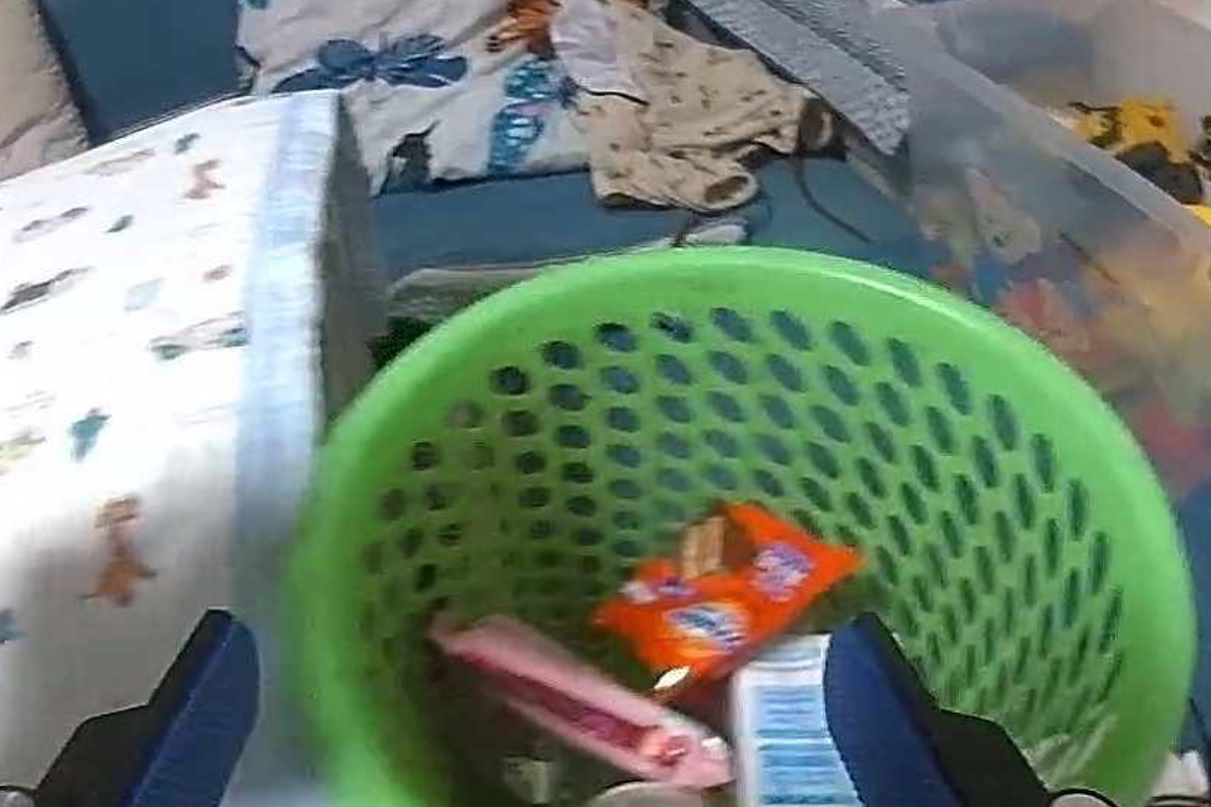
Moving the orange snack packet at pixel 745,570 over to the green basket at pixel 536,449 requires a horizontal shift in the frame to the left.
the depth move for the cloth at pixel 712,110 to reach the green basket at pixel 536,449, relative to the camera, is closer
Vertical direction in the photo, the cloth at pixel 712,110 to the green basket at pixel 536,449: down.
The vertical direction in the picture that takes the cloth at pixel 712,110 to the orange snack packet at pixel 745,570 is down.
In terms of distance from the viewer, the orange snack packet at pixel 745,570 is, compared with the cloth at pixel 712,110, closer.
